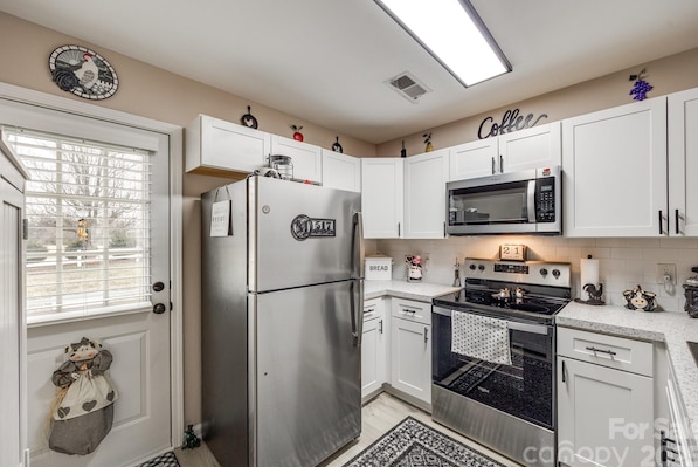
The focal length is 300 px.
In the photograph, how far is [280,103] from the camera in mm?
2450

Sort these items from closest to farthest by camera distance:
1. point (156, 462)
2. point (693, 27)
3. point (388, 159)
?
point (693, 27) < point (156, 462) < point (388, 159)

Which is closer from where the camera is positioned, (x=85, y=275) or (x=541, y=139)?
(x=85, y=275)

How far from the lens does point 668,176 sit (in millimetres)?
1631

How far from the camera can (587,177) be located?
1884 mm

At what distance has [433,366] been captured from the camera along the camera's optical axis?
226 cm

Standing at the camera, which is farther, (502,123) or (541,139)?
(502,123)

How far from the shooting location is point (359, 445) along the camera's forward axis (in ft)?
6.63

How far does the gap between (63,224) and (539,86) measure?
3114mm

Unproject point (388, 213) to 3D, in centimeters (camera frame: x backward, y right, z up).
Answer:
(-291, 39, 19)

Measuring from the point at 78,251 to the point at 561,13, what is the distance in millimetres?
2811

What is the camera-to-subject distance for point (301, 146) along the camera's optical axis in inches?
94.8

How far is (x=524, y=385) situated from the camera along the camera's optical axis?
180cm

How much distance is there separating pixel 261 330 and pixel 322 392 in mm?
613

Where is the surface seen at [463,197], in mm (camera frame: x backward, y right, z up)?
(-2395, 923, 290)

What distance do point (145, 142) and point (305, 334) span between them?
155 cm

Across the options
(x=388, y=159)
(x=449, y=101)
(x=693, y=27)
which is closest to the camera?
(x=693, y=27)

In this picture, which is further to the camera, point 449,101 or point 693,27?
point 449,101

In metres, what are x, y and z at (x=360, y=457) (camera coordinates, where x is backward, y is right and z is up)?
(-1.91, 0.08, -1.43)

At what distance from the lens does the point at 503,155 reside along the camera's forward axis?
223 centimetres

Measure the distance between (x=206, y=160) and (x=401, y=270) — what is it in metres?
2.15

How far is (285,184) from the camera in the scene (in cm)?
167

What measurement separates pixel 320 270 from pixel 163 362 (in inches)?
47.8
